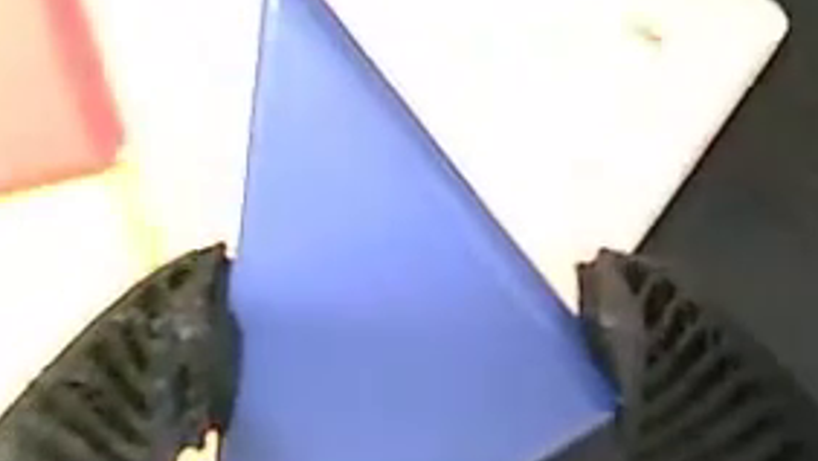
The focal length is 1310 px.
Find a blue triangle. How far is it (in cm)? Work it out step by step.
Location: (413, 366)
Endpoints: (231, 301), (578, 334)
Size in pixels = √((578 − 231)² + (334 − 301)²) = 349 px
Real size ≈ 3.4 cm
Distance from the camera = focal length × real size / size in pixels = 1310 × 3.4 / 349 = 12.8 cm
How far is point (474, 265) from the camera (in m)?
0.125
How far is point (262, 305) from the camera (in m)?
0.127
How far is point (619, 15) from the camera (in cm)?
16.8
